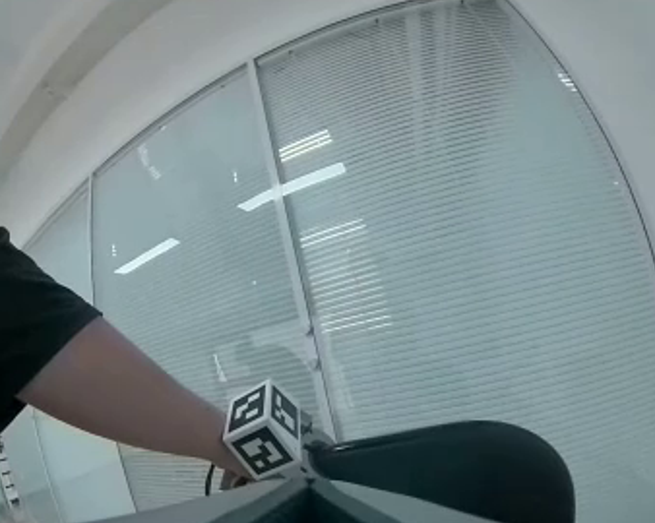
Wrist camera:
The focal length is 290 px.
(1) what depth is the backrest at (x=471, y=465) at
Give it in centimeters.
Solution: Depth: 27.8cm.
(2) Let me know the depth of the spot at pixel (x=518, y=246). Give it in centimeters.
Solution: I'd say 76.8cm.
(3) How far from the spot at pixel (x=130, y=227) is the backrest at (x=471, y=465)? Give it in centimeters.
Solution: It's about 148.0cm.
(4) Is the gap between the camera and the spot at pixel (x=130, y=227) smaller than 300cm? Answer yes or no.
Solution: yes
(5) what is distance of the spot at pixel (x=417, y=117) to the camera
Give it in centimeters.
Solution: It's roughly 95.2cm from the lens.
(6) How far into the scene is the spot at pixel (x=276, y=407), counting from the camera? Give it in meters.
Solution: I'd estimate 0.298m.
